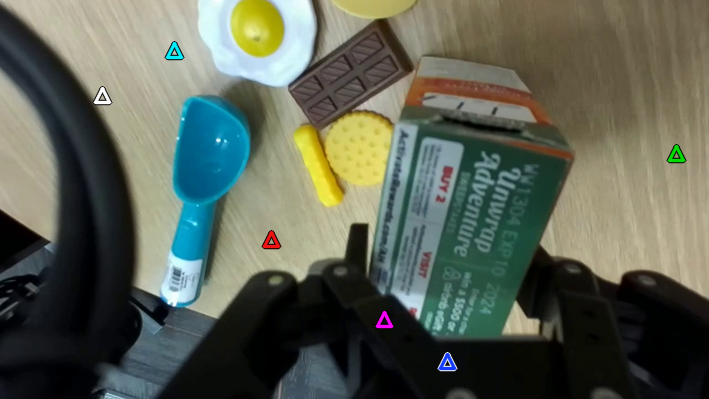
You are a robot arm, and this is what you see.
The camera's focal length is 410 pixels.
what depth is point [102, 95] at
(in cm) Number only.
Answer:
27.1
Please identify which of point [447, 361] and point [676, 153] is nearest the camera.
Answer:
point [447, 361]
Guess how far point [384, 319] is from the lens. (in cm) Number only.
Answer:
9.4
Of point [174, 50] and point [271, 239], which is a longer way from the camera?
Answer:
point [271, 239]
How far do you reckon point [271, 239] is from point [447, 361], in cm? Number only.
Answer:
23.4
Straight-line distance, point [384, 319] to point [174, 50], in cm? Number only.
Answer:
22.6
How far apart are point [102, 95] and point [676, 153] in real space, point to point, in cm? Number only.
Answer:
34.7
